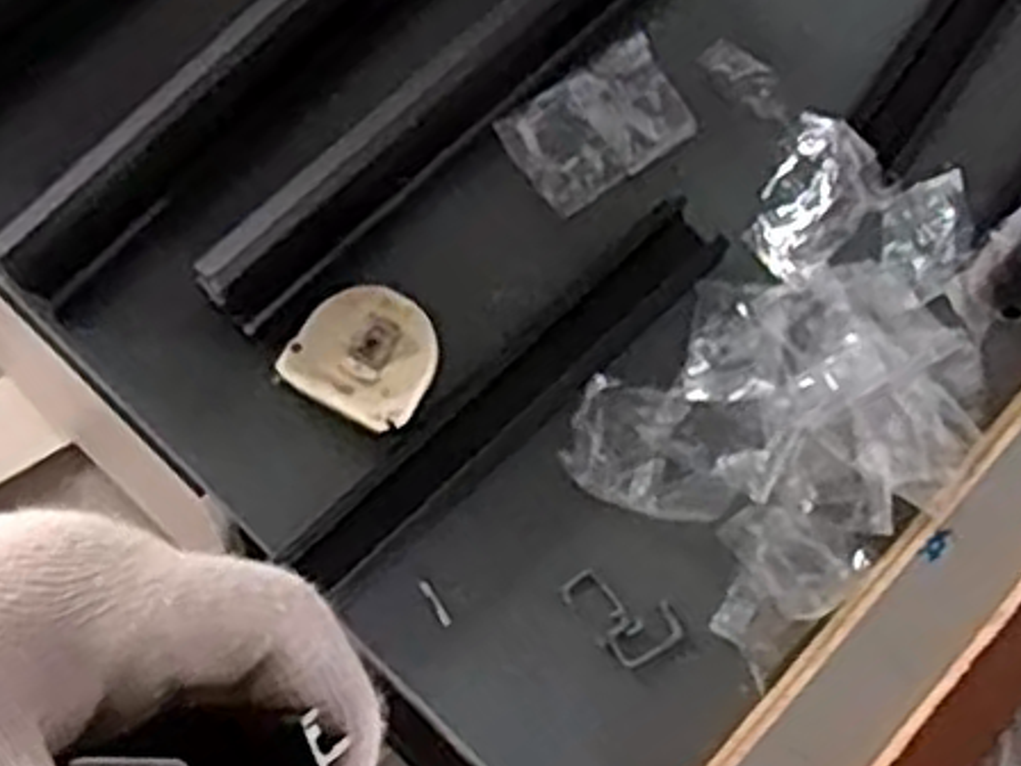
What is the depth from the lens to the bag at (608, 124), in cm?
68.8
